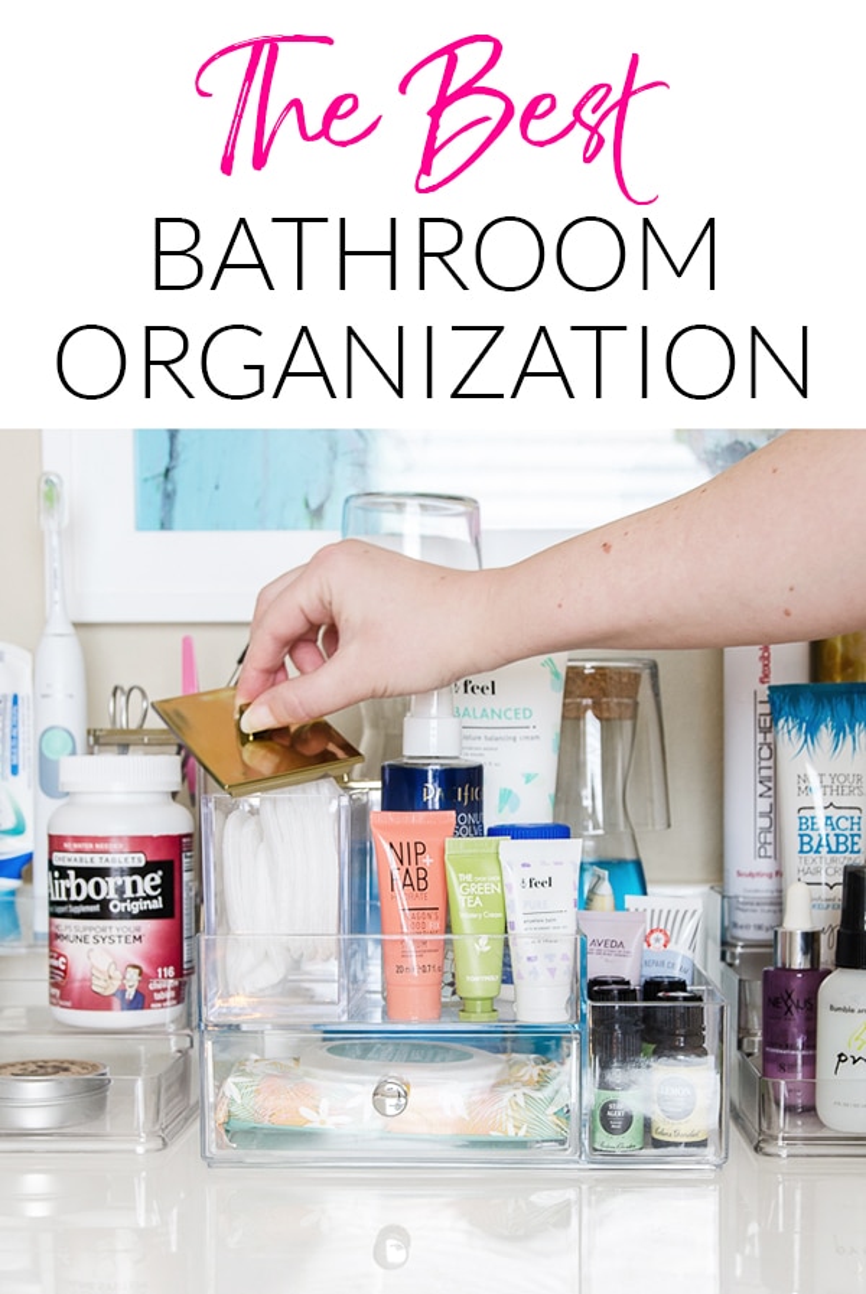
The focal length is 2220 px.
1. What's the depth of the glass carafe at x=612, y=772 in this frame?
Maybe 1256 mm.
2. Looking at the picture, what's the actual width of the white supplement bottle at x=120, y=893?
Approximately 73 mm.
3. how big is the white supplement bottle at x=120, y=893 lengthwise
138 mm.
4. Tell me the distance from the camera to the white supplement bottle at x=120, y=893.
1117 mm.
